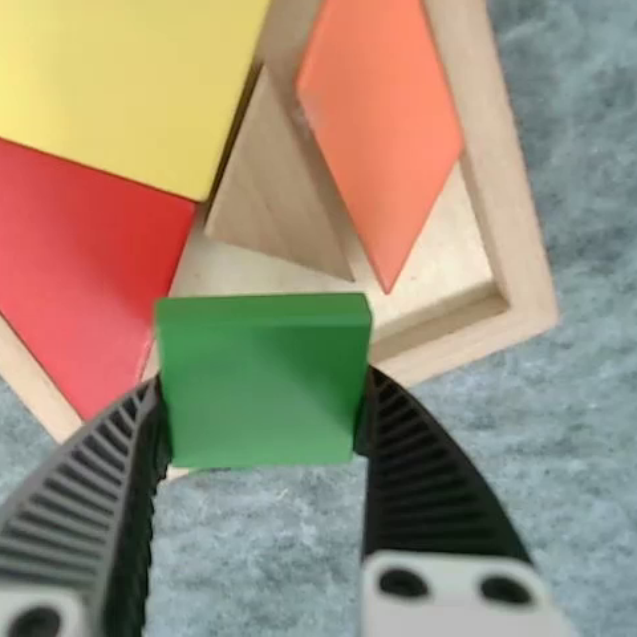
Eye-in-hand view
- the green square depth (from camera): 11.1cm.
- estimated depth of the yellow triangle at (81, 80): 10.5cm.
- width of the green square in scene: 3.7cm.
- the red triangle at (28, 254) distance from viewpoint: 12.3cm.
